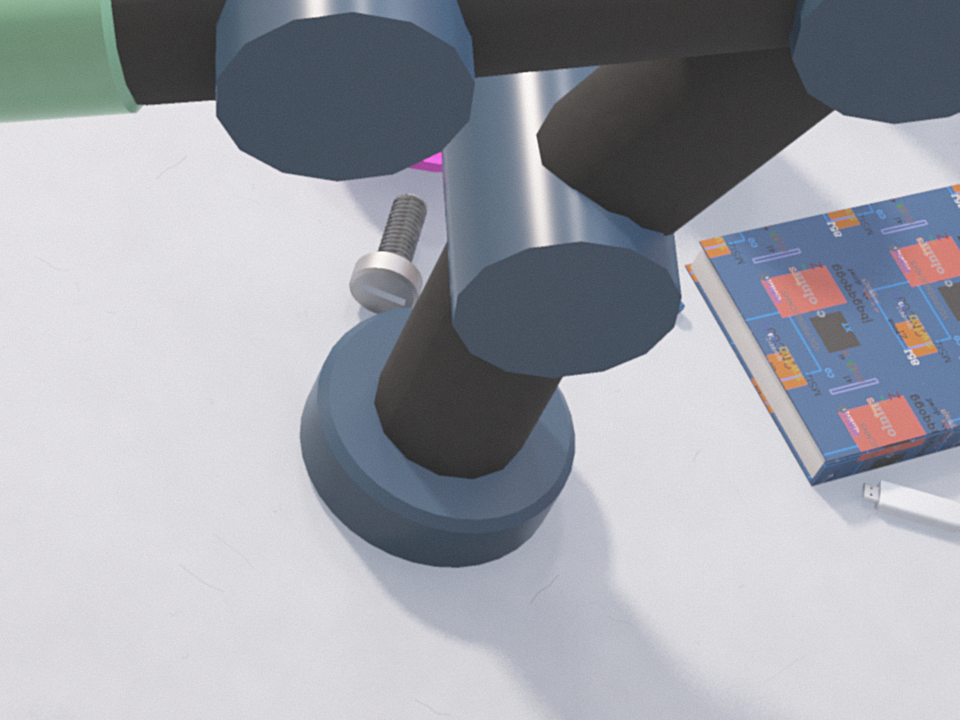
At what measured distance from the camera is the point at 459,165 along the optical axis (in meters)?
1.176

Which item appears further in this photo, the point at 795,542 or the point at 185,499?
the point at 795,542

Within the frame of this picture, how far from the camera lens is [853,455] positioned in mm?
1369

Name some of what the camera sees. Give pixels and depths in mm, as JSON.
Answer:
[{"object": "plug", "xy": [914, 505], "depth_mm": 1378}]

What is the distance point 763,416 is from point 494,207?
0.281 metres

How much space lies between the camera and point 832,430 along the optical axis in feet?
4.501

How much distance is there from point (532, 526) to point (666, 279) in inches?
7.00

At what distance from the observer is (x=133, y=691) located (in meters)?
1.212

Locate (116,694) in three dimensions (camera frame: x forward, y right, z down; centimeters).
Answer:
(120.9, -13.9, 12.8)

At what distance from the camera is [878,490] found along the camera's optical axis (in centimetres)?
138.0

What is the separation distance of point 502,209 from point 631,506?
0.232 m

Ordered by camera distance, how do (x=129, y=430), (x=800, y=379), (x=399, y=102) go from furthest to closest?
1. (x=800, y=379)
2. (x=129, y=430)
3. (x=399, y=102)

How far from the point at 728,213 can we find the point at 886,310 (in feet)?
0.289

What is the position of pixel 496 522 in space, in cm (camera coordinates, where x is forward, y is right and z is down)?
(126.9, 0.7, 6.5)

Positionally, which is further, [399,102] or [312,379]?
[312,379]

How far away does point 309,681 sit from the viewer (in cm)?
123.9

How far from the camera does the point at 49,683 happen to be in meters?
1.202

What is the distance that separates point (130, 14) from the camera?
3.365 feet
